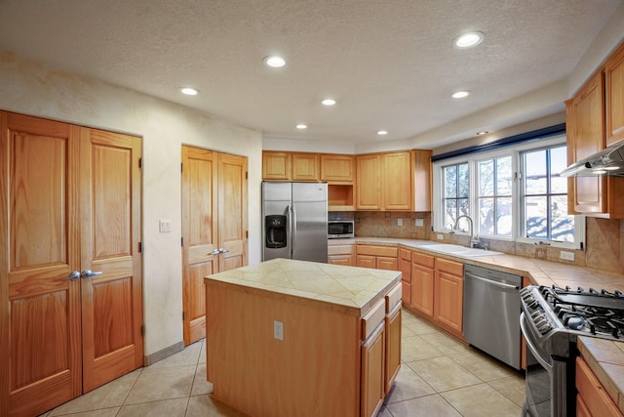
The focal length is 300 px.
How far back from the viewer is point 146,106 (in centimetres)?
266

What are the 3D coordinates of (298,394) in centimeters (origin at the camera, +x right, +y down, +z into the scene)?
(-8, 107, 173)

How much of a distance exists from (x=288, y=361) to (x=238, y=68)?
78.4 inches

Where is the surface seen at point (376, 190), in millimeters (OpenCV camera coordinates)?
(1002, -271, 4629)

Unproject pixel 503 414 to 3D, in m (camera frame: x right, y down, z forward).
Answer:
(1.27, 1.37, 1.99)

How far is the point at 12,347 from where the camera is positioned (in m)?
1.92

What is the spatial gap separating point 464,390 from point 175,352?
2.54m

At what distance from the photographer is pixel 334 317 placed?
1.61 metres

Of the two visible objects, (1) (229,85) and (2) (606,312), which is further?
(1) (229,85)

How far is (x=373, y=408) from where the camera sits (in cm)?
179

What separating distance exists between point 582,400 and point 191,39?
2585 millimetres

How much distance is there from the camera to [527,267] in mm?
2512

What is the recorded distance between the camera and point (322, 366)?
5.41 ft

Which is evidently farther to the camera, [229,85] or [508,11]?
[229,85]

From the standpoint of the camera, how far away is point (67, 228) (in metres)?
2.18

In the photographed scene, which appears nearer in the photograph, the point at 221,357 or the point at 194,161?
the point at 221,357

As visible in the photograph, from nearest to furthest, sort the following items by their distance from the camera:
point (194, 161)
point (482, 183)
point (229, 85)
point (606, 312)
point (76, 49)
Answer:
point (606, 312) → point (76, 49) → point (229, 85) → point (194, 161) → point (482, 183)

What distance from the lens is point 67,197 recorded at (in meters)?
2.17

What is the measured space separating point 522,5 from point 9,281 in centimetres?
334

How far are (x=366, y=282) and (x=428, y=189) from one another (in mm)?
2909

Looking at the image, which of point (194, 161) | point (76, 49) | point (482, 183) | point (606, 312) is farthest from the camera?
point (482, 183)

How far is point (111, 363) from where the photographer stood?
2.42m

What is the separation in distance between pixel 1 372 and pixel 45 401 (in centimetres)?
36
